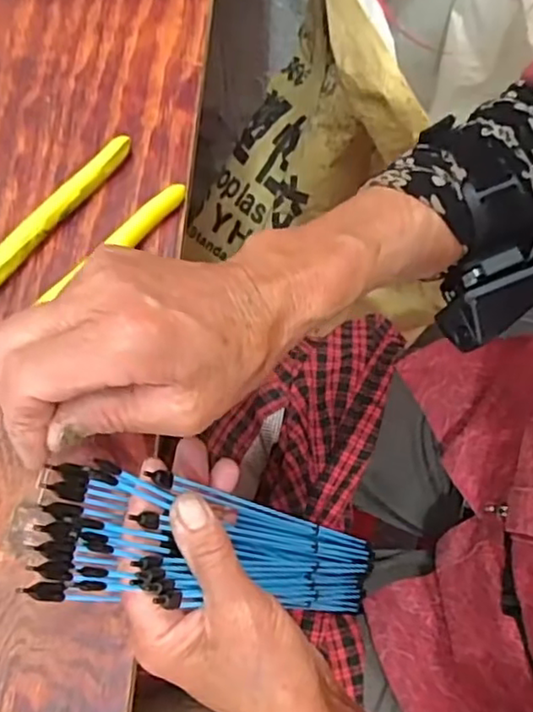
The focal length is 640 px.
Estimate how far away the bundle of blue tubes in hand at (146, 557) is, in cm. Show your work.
Endpoints: (25, 531), (372, 553)
Real span ~ 22.0 cm
Span in pixels = sqrt((372 - 25)**2 + (553 - 531)**2) = 348 px
Depth = focal length * real span / span in pixels = 640 * 22.0 / 348 = 40.5 cm
